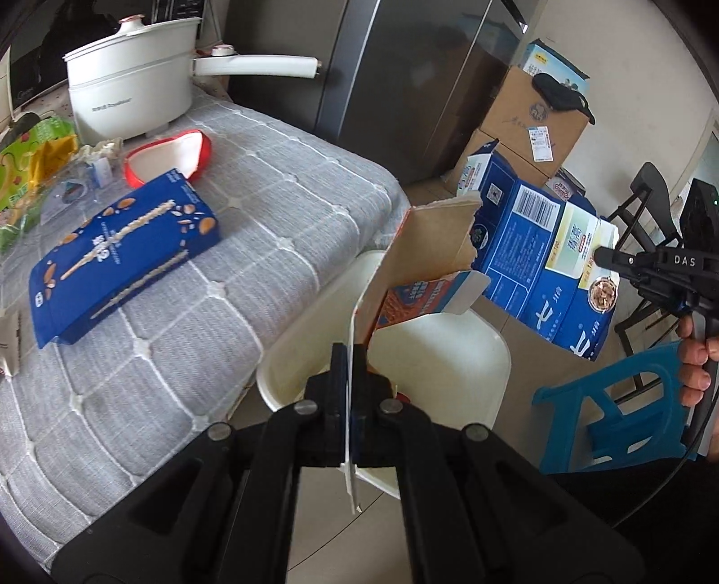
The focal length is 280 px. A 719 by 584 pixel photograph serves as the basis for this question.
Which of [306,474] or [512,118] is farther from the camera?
[512,118]

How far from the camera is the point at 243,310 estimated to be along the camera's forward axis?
0.18 metres

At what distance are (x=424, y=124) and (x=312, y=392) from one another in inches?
30.61

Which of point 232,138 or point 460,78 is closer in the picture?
point 232,138

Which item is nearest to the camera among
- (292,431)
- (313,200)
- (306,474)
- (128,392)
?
(292,431)

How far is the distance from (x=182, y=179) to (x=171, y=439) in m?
0.21

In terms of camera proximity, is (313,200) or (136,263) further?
(313,200)

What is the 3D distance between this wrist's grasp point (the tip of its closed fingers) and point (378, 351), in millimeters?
319

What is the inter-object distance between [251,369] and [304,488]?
319 millimetres

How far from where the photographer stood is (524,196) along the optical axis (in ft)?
0.68

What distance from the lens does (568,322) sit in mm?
186

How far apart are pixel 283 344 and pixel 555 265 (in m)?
0.25

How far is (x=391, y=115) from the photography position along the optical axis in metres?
0.53

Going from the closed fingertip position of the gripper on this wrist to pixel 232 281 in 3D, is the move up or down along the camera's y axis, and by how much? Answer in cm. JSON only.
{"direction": "up", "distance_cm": 3.5}

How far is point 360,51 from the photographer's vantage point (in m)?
0.35

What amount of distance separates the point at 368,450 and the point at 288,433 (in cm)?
2.3

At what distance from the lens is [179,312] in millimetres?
167

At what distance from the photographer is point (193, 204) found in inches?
7.53

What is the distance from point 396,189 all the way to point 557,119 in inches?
32.63

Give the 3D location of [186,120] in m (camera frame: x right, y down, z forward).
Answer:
(-0.260, -0.262, 0.331)

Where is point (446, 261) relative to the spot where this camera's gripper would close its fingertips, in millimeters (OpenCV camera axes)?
(56, -47, 20)

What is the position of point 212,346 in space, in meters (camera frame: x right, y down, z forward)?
(-0.088, 0.041, 0.162)

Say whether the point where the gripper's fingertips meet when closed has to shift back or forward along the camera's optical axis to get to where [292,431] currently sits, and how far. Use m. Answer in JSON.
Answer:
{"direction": "back", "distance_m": 0.064}

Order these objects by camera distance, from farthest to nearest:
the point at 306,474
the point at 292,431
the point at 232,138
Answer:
the point at 306,474, the point at 232,138, the point at 292,431

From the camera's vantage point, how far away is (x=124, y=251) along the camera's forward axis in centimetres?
15.3

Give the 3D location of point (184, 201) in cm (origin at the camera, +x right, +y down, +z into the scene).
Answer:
(-13.3, -6.6, 19.0)

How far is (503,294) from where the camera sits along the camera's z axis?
0.22 meters
